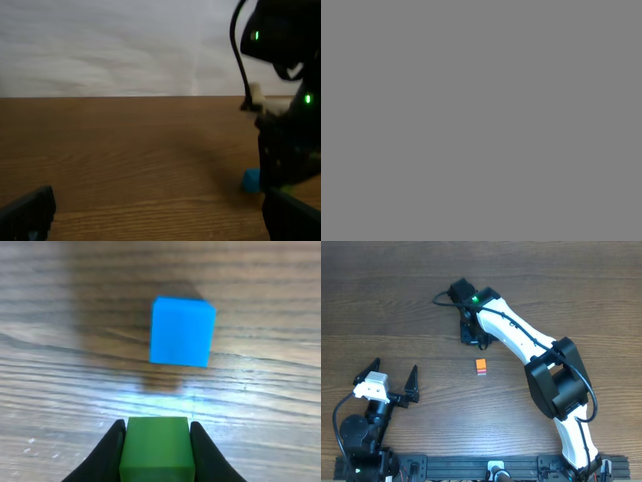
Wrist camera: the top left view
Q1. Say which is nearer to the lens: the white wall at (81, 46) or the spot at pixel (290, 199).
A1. The closer one is the spot at pixel (290, 199).

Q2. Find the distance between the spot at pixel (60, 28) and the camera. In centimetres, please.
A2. Maybe 51.5 cm.

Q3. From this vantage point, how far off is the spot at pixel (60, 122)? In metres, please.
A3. Around 0.479 m.

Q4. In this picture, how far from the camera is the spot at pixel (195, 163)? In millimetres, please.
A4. Approximately 399 mm.

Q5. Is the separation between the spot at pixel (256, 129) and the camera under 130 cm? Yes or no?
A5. yes

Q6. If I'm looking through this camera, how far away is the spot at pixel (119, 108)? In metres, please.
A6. Roughly 0.564 m.

